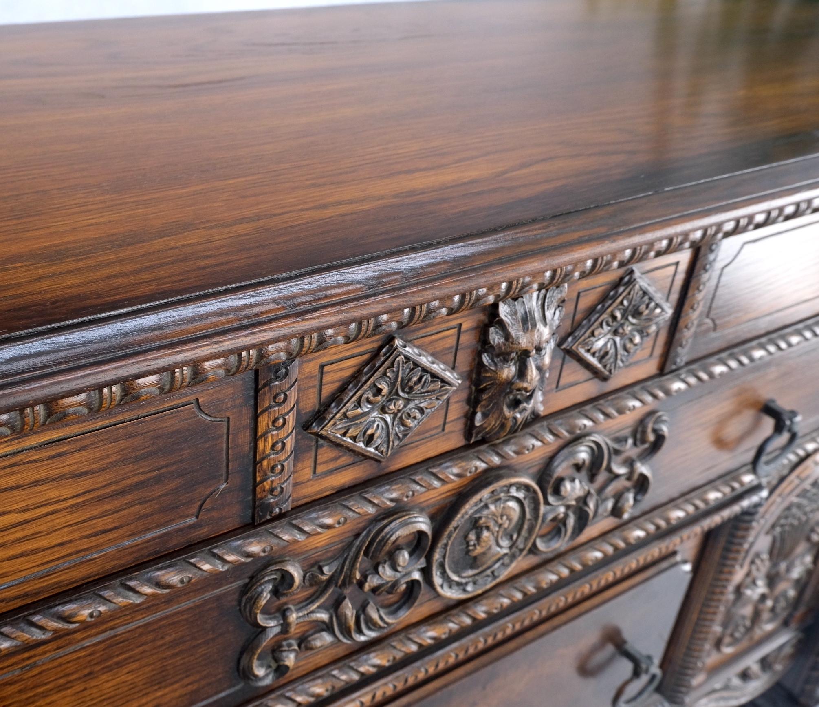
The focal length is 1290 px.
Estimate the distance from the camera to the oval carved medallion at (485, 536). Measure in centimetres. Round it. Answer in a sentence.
The camera sees the oval carved medallion at (485, 536) at a depth of 93cm.
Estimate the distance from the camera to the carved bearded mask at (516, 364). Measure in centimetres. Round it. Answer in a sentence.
The camera sees the carved bearded mask at (516, 364) at a depth of 86cm.
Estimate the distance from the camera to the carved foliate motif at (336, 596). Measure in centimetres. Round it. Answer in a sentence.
The camera sees the carved foliate motif at (336, 596) at a depth of 87cm.
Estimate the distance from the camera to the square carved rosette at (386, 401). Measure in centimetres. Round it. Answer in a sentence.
The camera sees the square carved rosette at (386, 401) at a depth of 81cm.
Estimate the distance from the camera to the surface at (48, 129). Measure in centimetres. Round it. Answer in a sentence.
The camera sees the surface at (48, 129) at a depth of 89cm.
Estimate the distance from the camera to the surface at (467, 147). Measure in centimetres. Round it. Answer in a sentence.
The camera sees the surface at (467, 147) at a depth of 91cm.
